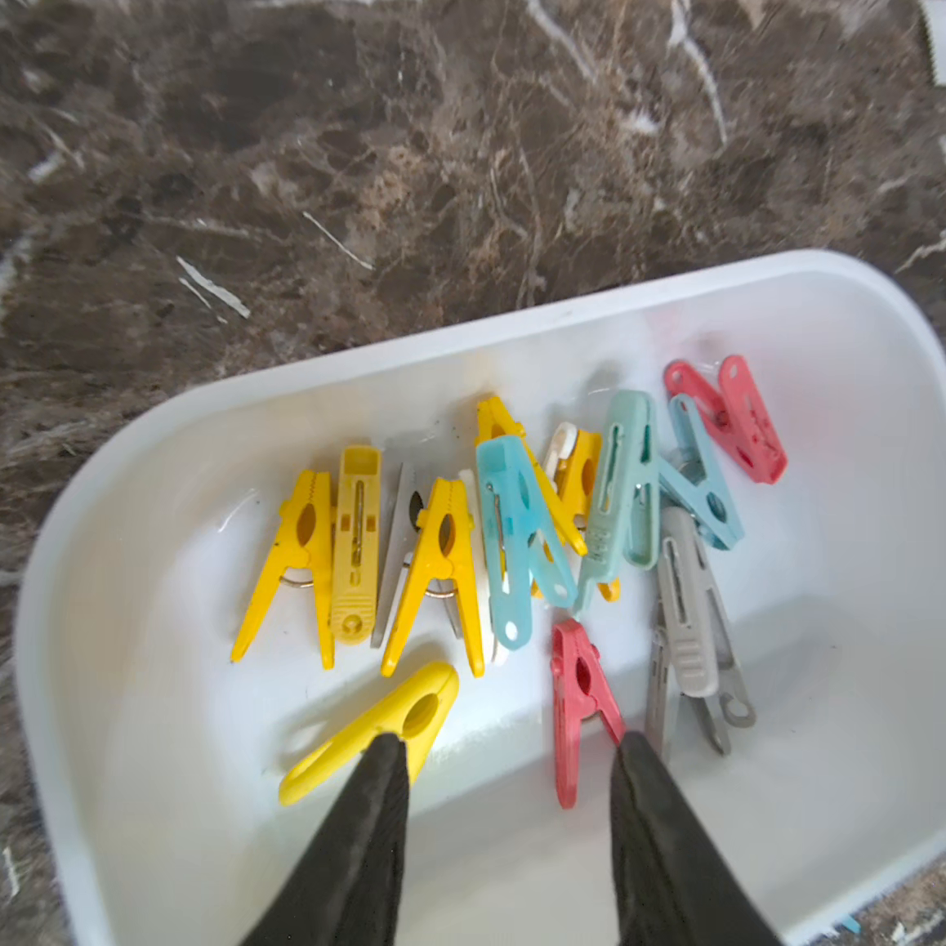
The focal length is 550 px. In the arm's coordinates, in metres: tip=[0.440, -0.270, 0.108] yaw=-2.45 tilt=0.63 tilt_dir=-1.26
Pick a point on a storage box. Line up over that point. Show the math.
Storage box: pixel (858, 643)
Where the gripper would land: (437, 654)
Offset right in the picture ≈ 0.159 m
Offset up in the picture ≈ -0.003 m
Picture right, in the arm's axes = (cos(yaw), sin(yaw)) = (cos(-2.45), sin(-2.45)) = (-0.770, -0.638)
Picture up, in the arm's axes = (-sin(yaw), cos(yaw)) = (0.638, -0.770)
Move = offset right × picture right + offset up × picture up = 0.159 × (-0.770, -0.638) + (-0.003) × (0.638, -0.770) = (-0.124, -0.099) m
Target = tip + move = (0.440, -0.270) + (-0.124, -0.099) = (0.316, -0.369) m
Distance to move = √((-0.124)² + (-0.099)²) = 0.159 m
Lined up to begin with (within 0.02 m)? 0.159 ≥ 0.02, so no
